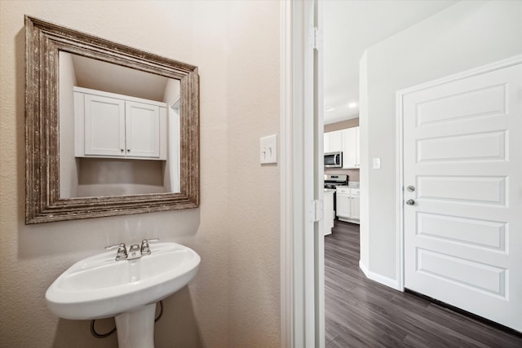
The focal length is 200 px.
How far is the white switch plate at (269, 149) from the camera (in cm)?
90.8
